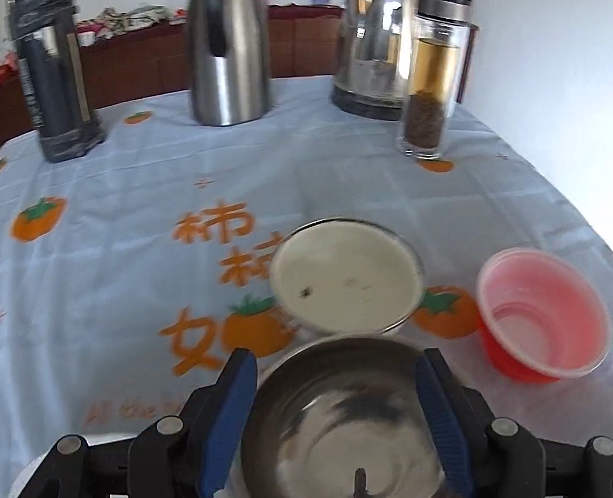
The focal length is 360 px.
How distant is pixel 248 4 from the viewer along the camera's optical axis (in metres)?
0.407

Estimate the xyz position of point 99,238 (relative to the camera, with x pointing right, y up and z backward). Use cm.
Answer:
(-22.1, 1.3, -33.7)

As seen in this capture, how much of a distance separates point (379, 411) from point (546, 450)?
0.128 m

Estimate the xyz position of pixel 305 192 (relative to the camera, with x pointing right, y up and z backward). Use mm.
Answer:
(-2, 60, -381)

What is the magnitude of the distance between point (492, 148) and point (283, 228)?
1.165 ft

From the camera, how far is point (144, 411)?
0.211 m

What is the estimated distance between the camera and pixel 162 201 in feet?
1.237

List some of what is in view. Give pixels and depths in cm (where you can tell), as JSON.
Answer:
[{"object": "glass bottle", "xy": [433, 77]}, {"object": "kettle", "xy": [377, 42], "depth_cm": 47.1}, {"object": "dark flask", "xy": [50, 59]}, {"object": "tabletop", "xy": [96, 270], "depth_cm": 30.5}, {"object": "steel bowl", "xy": [360, 469], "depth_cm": 16.1}, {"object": "steel jug", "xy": [228, 42], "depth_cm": 39.7}]

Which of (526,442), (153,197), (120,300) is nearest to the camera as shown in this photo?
(526,442)

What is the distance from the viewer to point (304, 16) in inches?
72.48

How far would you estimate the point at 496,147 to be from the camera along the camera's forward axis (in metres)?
0.479

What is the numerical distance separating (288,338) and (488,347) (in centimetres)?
14.6

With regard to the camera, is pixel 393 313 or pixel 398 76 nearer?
pixel 393 313

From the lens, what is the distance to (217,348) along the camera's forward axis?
9.79 inches

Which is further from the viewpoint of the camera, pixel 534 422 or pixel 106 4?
pixel 106 4

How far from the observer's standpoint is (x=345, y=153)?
0.442 m

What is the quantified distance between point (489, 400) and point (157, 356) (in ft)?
0.797

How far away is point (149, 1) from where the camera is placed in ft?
5.972
